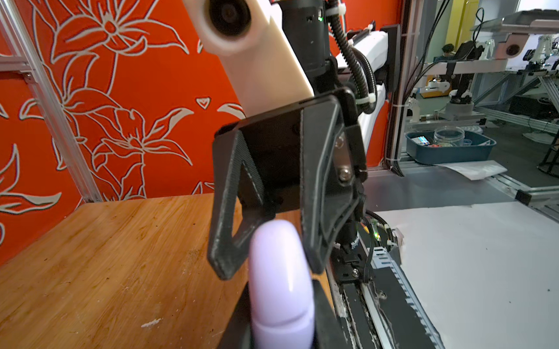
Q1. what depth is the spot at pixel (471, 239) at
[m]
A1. About 0.446 m from the camera.

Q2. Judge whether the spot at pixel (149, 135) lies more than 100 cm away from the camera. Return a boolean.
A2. false

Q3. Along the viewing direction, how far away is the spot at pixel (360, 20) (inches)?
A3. That's 22.7 in.

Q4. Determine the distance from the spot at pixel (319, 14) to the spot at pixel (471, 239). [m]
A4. I get 0.509 m.

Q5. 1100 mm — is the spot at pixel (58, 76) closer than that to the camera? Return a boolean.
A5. true

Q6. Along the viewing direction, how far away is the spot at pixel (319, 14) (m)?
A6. It's about 0.176 m away.

